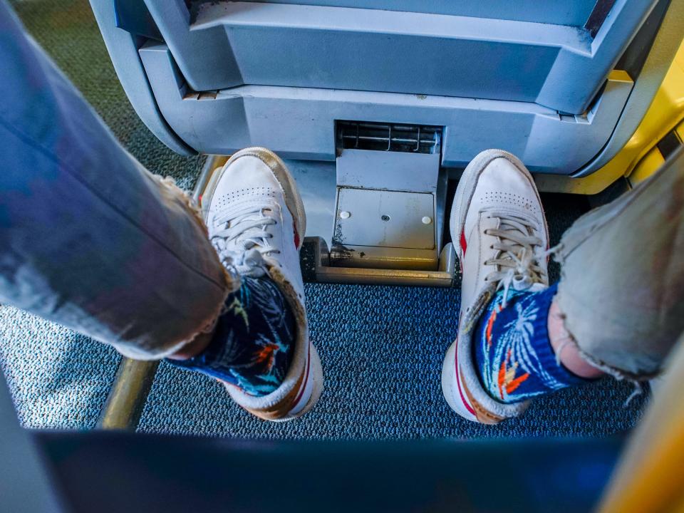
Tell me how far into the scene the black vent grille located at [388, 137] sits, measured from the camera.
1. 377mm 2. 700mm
2

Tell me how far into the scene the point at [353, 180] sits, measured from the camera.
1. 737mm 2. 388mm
1

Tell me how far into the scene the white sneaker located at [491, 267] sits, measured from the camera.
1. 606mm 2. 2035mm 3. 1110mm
1

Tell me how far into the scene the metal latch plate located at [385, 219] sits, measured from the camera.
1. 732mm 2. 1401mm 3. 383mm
1

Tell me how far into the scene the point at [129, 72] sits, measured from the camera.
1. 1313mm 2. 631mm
2

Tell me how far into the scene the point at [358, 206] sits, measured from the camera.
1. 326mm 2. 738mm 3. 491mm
2

